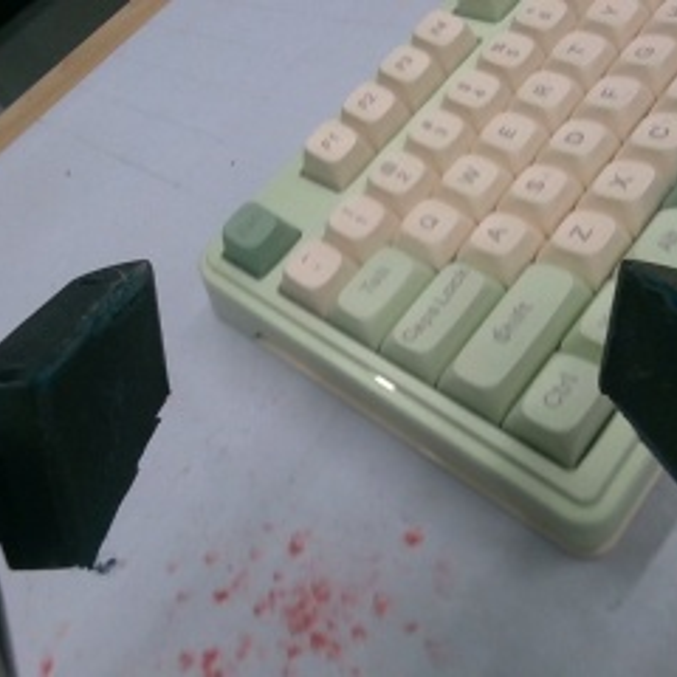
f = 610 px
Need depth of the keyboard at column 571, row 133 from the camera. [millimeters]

About 170 millimeters.

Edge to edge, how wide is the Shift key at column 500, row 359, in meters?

Close to 0.016 meters.

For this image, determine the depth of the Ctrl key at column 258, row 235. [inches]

That's 7.1 inches.

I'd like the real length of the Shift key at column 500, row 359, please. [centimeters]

My estimate is 4.0 centimeters.

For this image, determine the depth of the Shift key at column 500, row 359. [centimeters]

About 14.1 centimeters.

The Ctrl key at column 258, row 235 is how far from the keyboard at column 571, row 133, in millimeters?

It comes to 93 millimeters.

